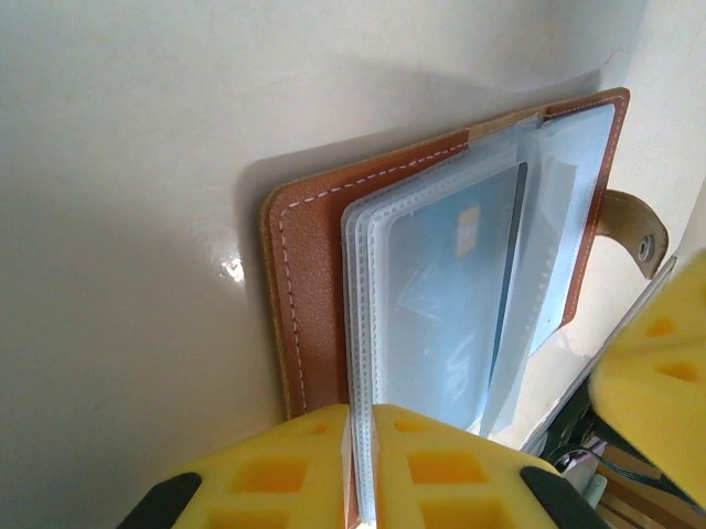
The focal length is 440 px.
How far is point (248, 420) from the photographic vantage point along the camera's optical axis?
0.086 meters

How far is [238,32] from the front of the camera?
59 mm

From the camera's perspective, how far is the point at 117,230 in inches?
2.21

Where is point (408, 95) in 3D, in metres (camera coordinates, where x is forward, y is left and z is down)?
(0.088, -0.011, -0.034)

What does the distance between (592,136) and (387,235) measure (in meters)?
0.109

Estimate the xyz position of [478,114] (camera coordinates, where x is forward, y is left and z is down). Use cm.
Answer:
(10.9, -3.1, -3.8)

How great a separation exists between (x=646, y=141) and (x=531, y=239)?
0.167m

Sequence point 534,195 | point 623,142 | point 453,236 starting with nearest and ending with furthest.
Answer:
1. point 453,236
2. point 534,195
3. point 623,142

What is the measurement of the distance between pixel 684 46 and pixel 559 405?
24.6 cm

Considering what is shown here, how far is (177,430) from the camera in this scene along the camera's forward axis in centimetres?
7.4

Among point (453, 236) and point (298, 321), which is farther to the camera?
point (453, 236)

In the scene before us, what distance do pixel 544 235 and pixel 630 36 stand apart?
0.311 ft

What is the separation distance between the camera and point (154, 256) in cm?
6.1

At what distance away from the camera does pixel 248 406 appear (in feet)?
0.278

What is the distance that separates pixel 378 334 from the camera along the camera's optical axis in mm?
90

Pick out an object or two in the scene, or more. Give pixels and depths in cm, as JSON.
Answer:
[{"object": "open card holder", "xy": [309, 285], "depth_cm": 8.0}]

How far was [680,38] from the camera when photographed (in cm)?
22.3

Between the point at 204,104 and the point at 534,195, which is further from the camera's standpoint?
the point at 534,195
